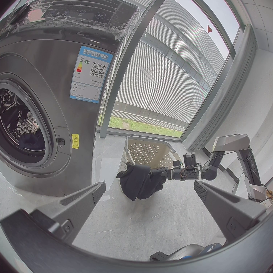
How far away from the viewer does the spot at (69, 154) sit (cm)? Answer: approximately 27.2cm
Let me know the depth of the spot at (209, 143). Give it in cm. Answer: approximately 166.7cm
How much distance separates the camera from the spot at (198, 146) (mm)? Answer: approximately 1524mm
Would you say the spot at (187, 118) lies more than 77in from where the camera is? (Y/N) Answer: N
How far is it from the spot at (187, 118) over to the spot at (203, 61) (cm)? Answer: approximately 95.0cm
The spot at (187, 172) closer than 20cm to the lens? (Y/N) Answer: N
